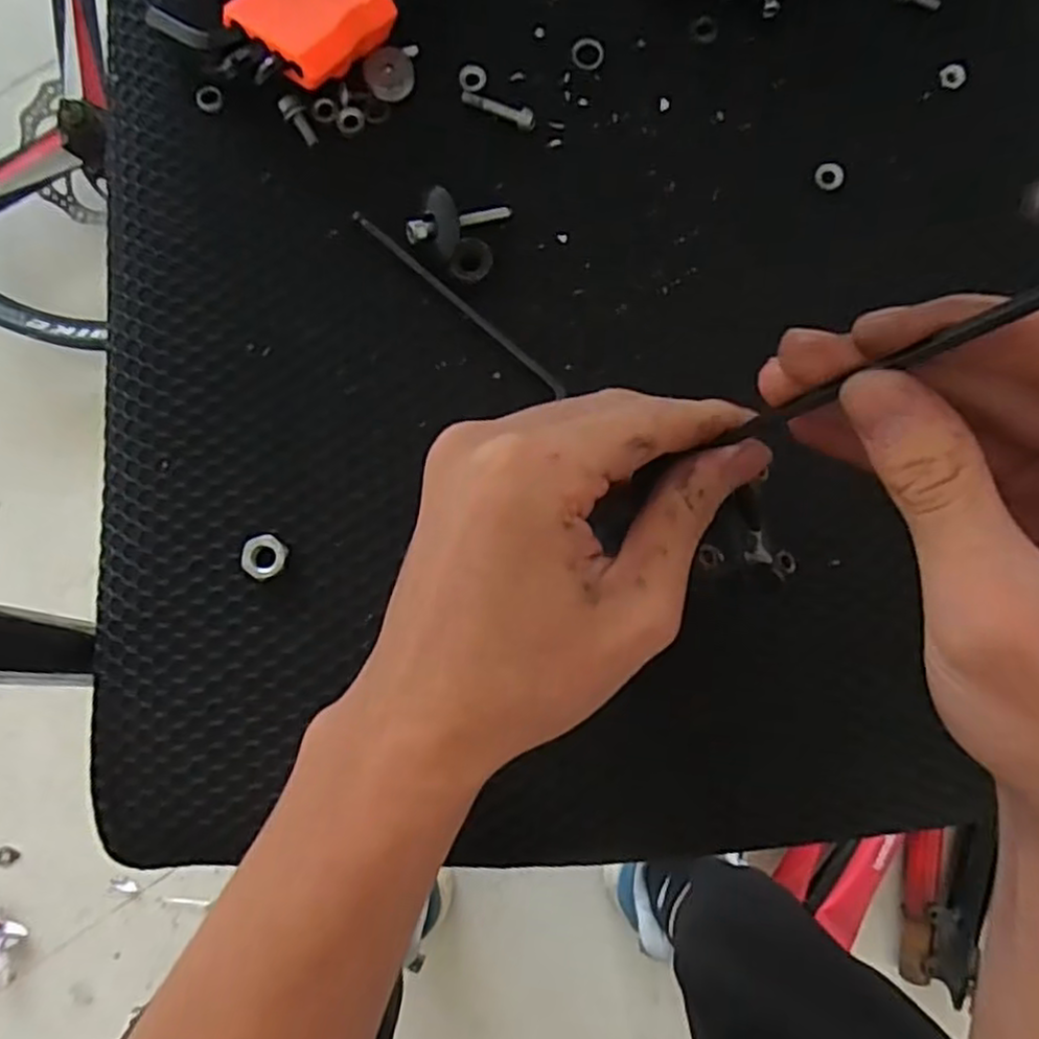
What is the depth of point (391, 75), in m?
0.312
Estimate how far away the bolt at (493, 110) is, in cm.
31.5
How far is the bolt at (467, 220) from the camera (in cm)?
30.4
